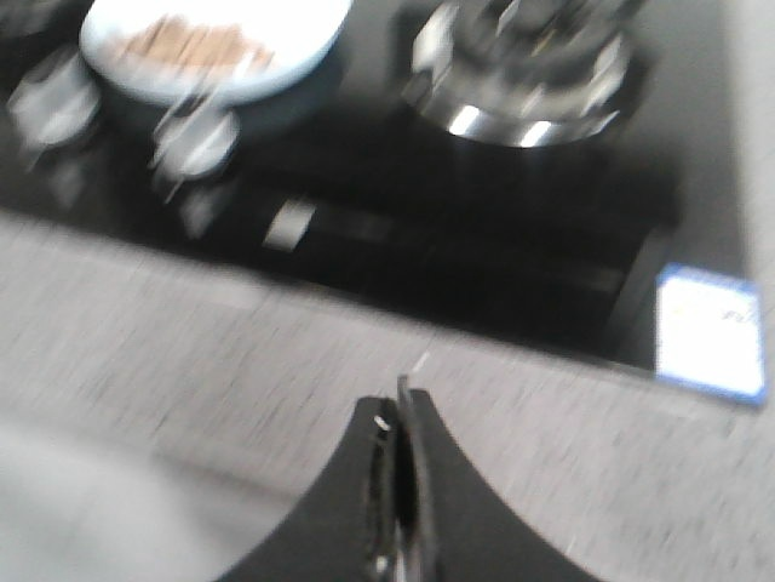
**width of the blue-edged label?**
about 4.9 cm

